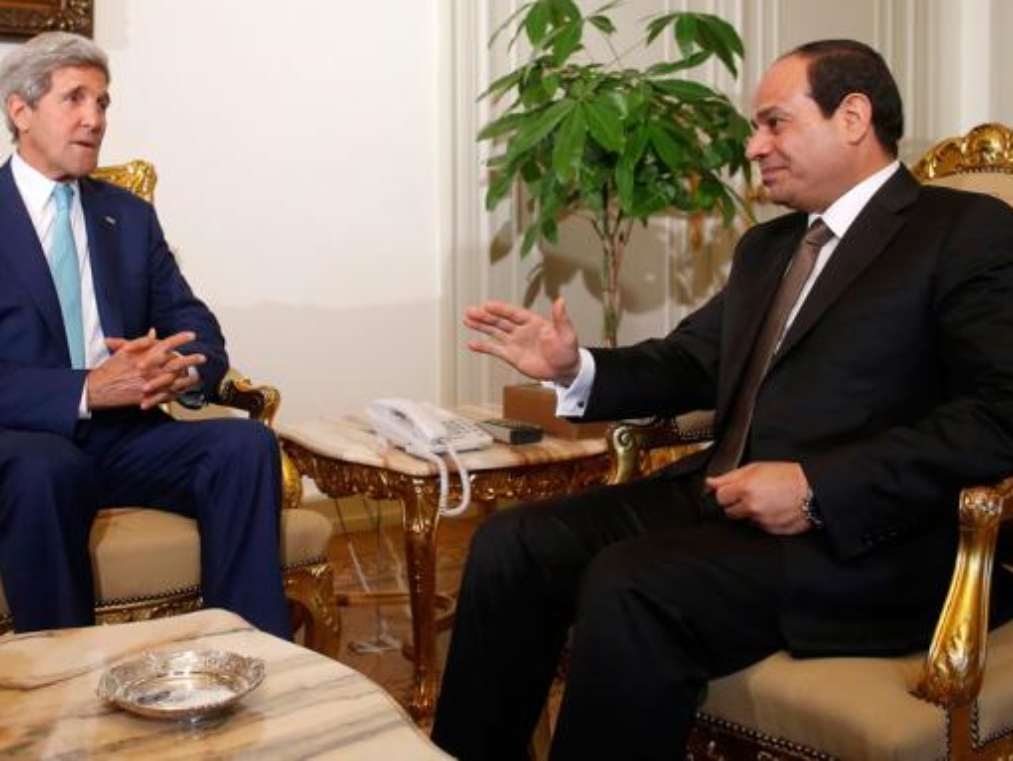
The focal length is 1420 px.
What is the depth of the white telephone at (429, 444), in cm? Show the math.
Opposite edges: (376, 399), (463, 513)
Real size across the line of sight ≈ 30.1 cm
Apparent size = √((463 − 376)² + (513 − 399)²) = 143 px
Distance = focal length × real size / apparent size = 1420 × 30.1 / 143 = 298.9 cm
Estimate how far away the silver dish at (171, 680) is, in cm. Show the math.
Opposite edges: (98, 683), (261, 683)
Real size across the line of sight ≈ 19.1 cm
Apparent size = 261 − 98 = 163 px
Distance = focal length × real size / apparent size = 1420 × 19.1 / 163 = 166.4 cm
